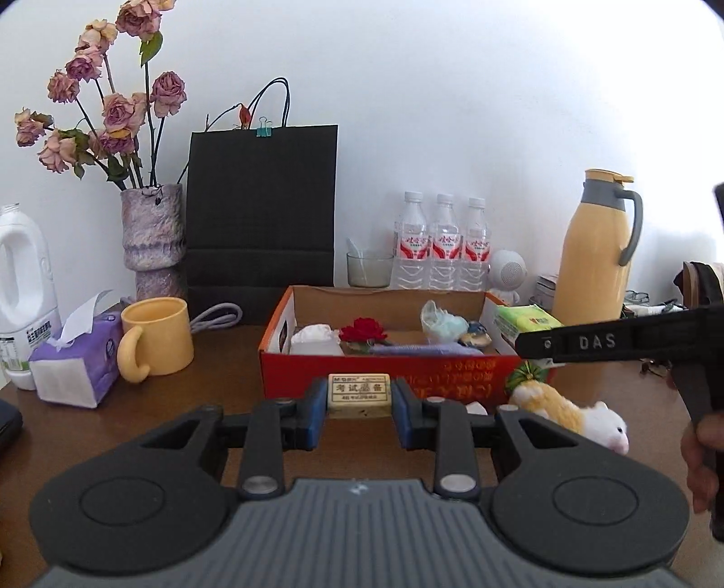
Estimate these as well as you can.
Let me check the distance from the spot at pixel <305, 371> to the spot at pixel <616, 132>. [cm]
90.1

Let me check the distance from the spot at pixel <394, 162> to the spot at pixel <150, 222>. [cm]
46.2

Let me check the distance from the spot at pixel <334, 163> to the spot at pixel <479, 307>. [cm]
33.7

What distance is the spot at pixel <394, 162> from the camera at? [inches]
23.8

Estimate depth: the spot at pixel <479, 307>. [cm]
55.7

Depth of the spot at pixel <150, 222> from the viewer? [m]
0.493

